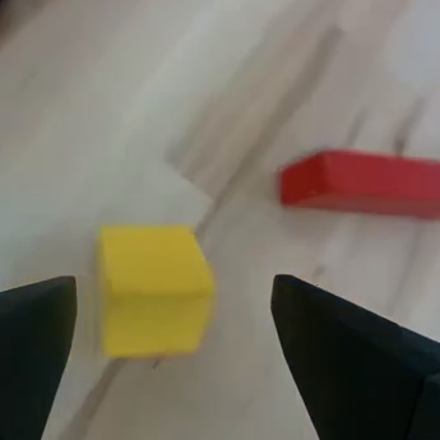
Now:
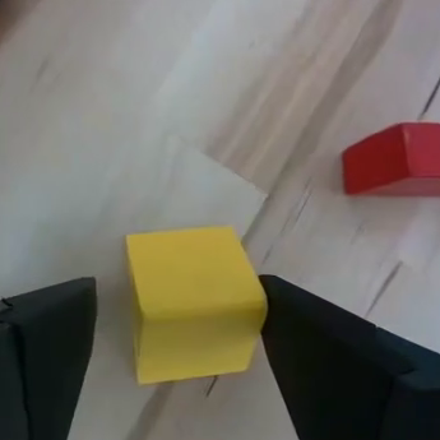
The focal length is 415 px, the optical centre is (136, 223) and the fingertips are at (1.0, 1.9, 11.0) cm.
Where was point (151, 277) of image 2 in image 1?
[122, 263]
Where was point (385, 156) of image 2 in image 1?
[314, 175]
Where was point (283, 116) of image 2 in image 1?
[230, 140]
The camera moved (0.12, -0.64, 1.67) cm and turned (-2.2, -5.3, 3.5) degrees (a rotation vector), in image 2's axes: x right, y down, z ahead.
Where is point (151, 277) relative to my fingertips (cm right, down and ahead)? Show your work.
Match in image 1: (122, 263)
Lens distortion: small
With the camera's turn undone = (122, 263) rotated by (2.2, 5.3, -3.5) degrees = (162, 247)
Disparity in y = 247 - 277 = -30 px
Pixels from centre = 247 - 223 = 24 px
Depth = (focal length * move down - pixels from centre * move ahead) / disparity = (415 * (-0.64) - 24 * 1.67) / (-30) = (-265.6 - 40.08) / (-30) = -305.68 / (-30) = 10.2 cm
Right of the camera = (x - centre x) * depth / focal length = (151 - 136) * 10.2 / 415 = 0.4 cm
Down from the camera = (y - centre y) * depth / focal length = (277 - 223) * 10.2 / 415 = 1.3 cm
From the fingertips = (right, down, depth) - fingertips = (0.4, 1.3, 10.2) - (1.0, 1.9, 11.0) = (-0.6, -0.6, -0.8) cm
Between the fingers? yes
